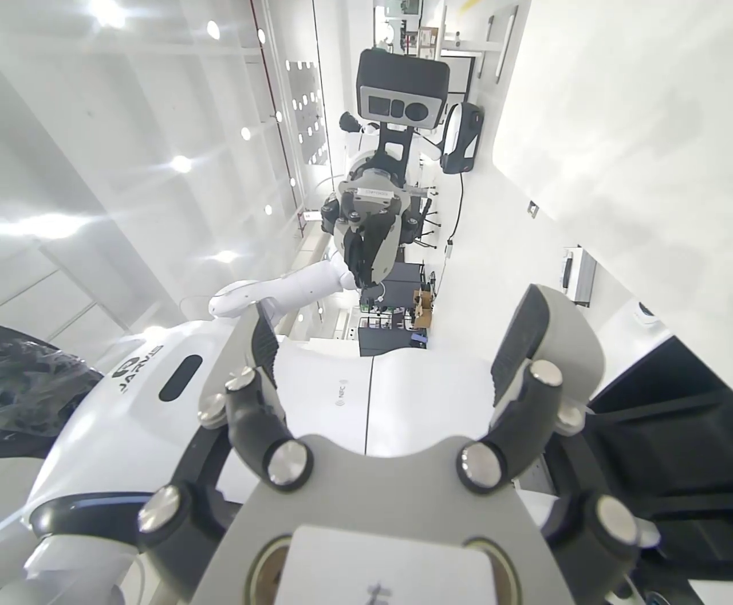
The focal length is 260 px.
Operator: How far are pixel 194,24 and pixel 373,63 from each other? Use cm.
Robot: 692.7 centimeters
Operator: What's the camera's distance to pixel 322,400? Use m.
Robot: 0.360 meters
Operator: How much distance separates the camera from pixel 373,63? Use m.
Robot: 0.183 meters
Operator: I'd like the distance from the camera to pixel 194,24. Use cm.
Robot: 442.4 centimeters
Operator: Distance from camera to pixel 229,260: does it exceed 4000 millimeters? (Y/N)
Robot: Y
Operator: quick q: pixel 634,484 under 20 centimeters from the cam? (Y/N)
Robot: N
